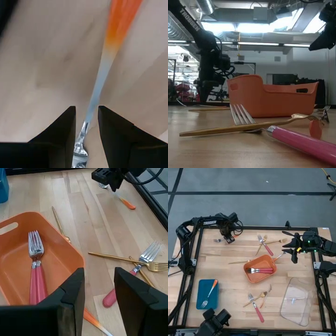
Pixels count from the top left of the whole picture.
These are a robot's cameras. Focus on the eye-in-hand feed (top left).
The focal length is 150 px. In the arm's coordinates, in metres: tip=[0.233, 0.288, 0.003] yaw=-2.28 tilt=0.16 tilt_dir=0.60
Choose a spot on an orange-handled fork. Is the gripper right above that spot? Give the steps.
Orange-handled fork: pixel (109, 60)
Spot straight below the gripper: (87, 106)
Error right in the image ≈ 0.015 m
Error up in the image ≈ 0.036 m
Image right, in the arm's axes = (cos(yaw), sin(yaw)) = (cos(-2.28), sin(-2.28)) = (-0.651, -0.759)
Image up, in the arm's axes = (-sin(yaw), cos(yaw)) = (0.759, -0.651)
Move = error right * image right + error up * image up = 0.015 * (-0.651, -0.759) + 0.036 * (0.759, -0.651) = (0.018, -0.035) m
Target = tip + move = (0.233, 0.288) + (0.018, -0.035) = (0.251, 0.253) m
Length of the move = sqrt(0.018^2 + (-0.035)^2) = 0.039 m
Lined up (within 0.02 m)? 0.039 >= 0.02, so no
